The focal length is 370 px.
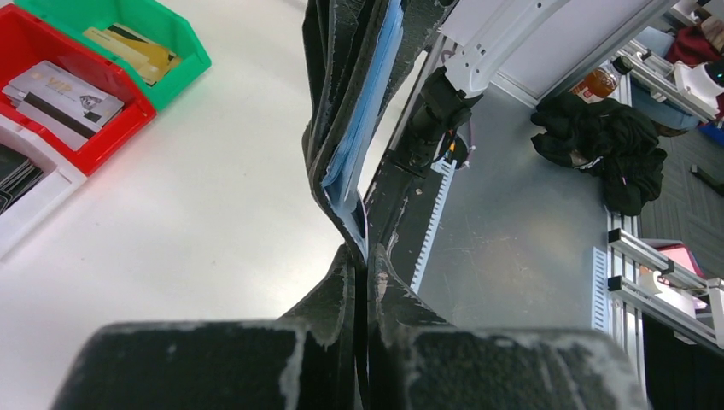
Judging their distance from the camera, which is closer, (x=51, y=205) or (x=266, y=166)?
(x=51, y=205)

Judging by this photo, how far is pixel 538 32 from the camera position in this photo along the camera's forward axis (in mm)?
770

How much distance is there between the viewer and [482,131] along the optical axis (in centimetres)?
76.4

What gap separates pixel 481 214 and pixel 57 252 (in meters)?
0.608

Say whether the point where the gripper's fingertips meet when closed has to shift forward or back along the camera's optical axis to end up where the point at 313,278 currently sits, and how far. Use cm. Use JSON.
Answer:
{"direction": "forward", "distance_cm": 35.4}

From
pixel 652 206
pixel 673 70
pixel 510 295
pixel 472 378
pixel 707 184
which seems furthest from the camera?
pixel 707 184

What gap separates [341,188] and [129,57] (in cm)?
56.1

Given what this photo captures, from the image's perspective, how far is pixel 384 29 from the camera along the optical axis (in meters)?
0.100

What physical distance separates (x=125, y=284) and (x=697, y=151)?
13.475ft

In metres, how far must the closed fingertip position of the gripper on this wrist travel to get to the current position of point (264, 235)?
0.380

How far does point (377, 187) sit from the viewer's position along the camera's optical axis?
604mm

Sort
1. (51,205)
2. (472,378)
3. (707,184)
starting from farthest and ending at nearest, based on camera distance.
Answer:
(707,184) → (51,205) → (472,378)

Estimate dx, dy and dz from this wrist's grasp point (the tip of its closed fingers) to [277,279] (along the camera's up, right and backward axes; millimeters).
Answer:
(-78, -116, -335)

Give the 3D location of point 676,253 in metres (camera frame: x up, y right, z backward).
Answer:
(-0.247, 1.623, -1.928)

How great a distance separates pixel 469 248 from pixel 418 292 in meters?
0.131

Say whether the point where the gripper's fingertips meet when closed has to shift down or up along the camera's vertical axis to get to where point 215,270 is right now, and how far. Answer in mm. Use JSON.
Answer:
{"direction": "down", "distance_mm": 61}

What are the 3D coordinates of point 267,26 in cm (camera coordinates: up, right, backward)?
(32.1, -18.0, -65.8)

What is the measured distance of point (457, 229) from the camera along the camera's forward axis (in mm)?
631

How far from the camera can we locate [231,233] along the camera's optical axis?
0.486 m

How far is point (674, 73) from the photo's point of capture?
1.220m

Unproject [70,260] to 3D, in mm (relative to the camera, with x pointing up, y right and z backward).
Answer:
(-60, -331, -408)

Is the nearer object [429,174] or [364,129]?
[364,129]

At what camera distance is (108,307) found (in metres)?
0.403

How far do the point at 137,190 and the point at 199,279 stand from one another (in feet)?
0.457

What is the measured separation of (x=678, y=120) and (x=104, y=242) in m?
1.717

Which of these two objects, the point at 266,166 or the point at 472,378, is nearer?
the point at 472,378

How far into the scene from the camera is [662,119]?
1.310 m
